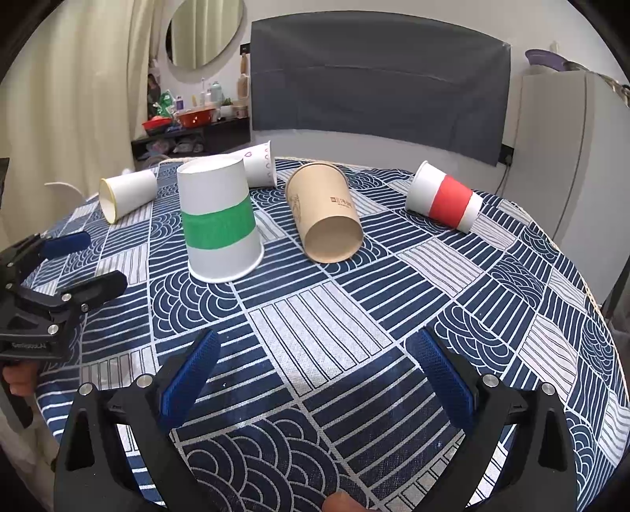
camera range to the red-banded cup: 9.9 inches
the round table at (512, 276) camera range: 8.1 inches
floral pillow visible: N
the brown cup distance to camera: 7.1 inches
